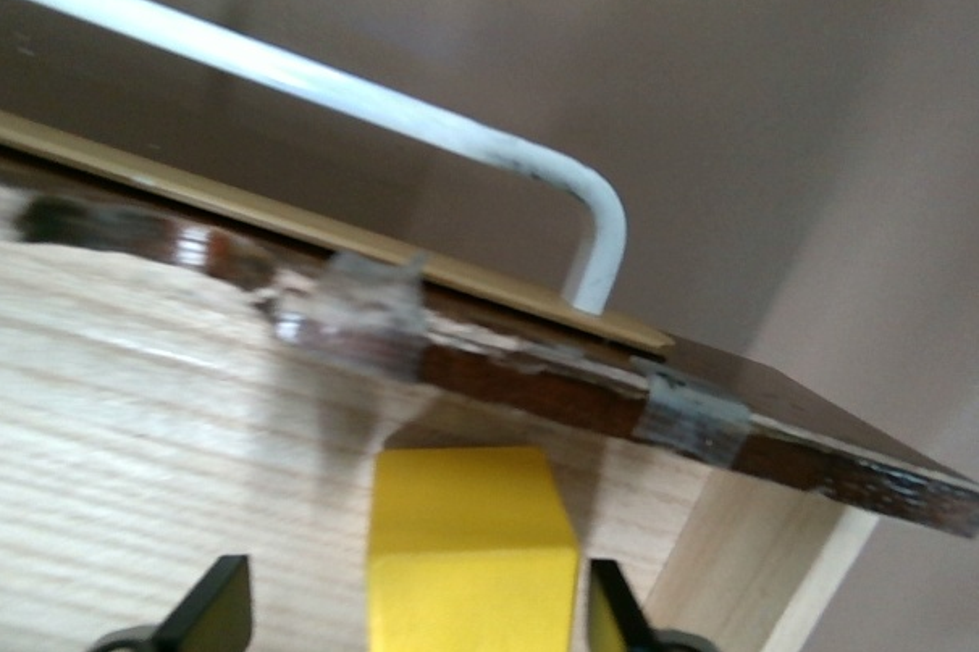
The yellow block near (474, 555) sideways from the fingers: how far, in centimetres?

1.3 cm to the right.

